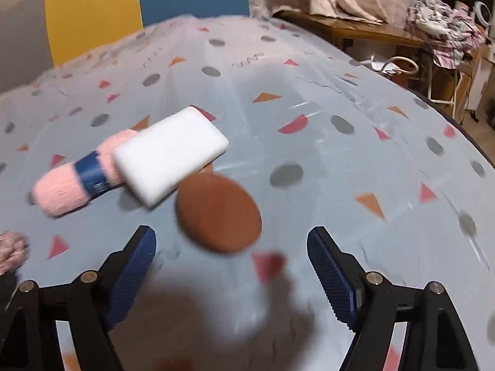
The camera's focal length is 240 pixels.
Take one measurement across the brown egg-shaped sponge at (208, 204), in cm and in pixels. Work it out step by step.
Real size ≈ 6.5 cm
Edge pixels: (185, 179), (247, 246)
Size in pixels = √((247 - 185)² + (246 - 179)²) = 91 px
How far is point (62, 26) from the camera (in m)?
0.589
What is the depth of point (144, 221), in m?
0.189
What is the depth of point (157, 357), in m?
0.109
